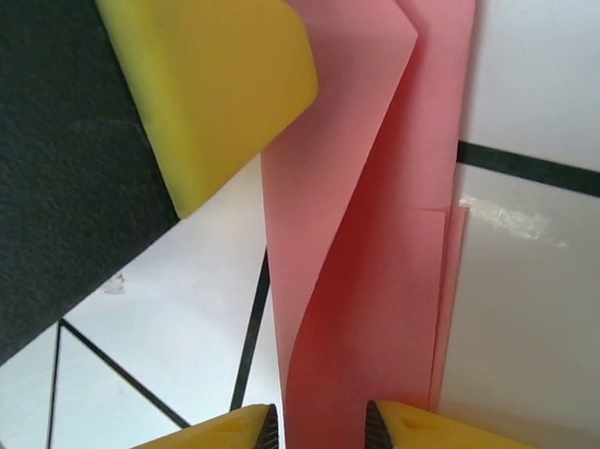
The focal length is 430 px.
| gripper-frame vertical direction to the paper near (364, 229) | up |
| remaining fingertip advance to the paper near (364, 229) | 2 cm |
